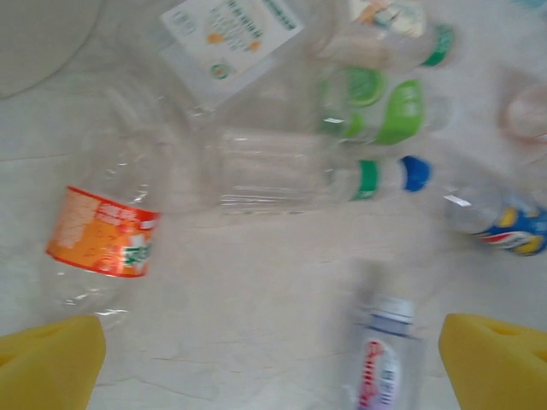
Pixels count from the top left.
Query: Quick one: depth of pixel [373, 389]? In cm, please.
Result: 24.9 cm.
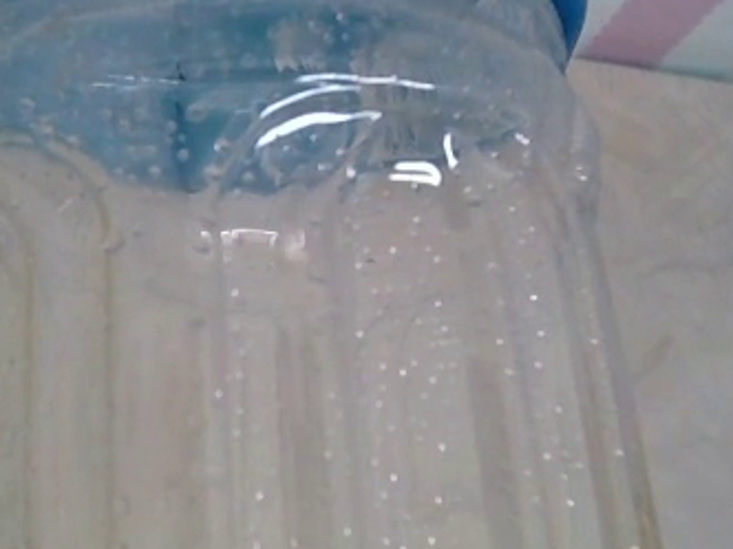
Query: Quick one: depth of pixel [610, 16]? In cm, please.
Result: 69.2 cm.
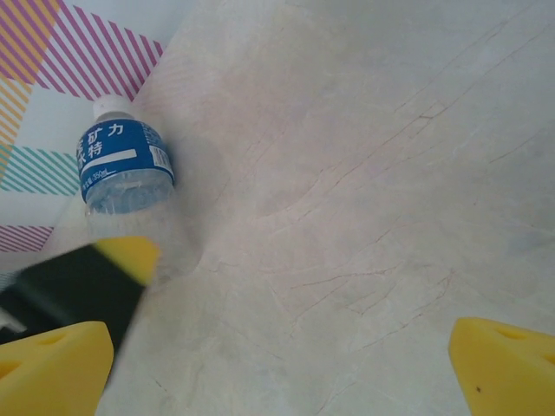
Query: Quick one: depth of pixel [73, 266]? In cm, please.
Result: 15.8 cm.
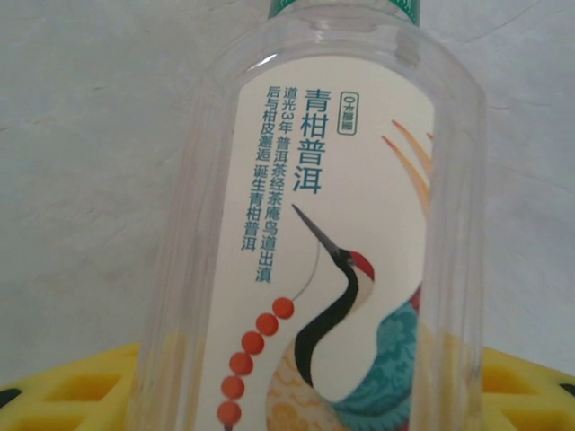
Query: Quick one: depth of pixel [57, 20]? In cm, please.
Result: 16.7 cm.
